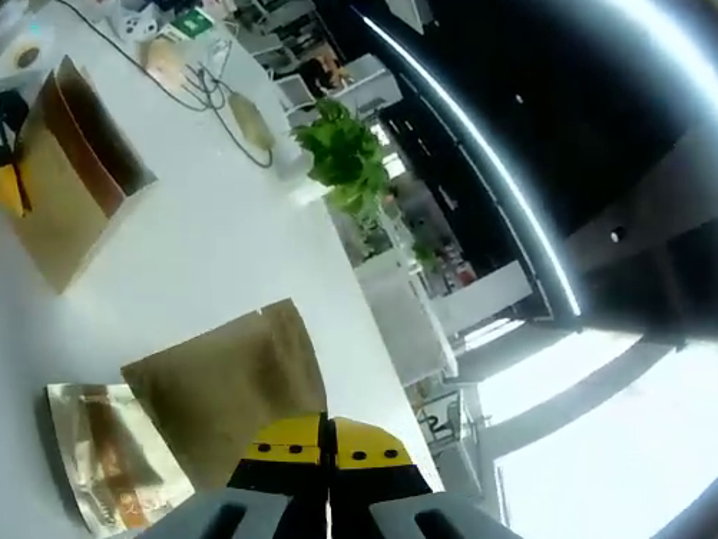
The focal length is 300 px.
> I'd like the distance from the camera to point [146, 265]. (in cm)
29.5cm
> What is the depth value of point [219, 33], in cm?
94.9cm
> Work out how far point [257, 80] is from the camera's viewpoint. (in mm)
1152mm
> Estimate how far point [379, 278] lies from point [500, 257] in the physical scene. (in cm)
511.0cm
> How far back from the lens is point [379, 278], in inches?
47.5in
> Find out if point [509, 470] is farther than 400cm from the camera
No
